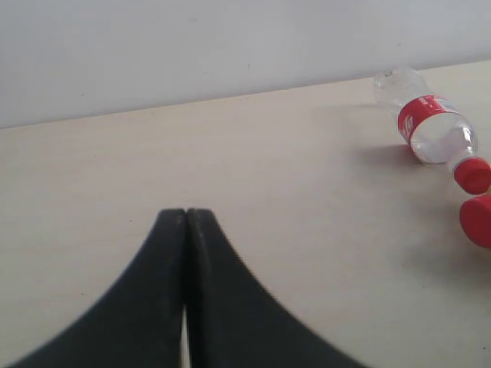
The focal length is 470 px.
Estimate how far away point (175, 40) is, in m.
0.670
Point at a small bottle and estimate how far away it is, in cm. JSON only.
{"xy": [434, 126], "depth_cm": 48.3}
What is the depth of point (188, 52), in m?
0.682
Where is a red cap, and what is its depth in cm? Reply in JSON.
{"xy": [479, 220], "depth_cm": 37.6}
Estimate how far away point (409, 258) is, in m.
0.391
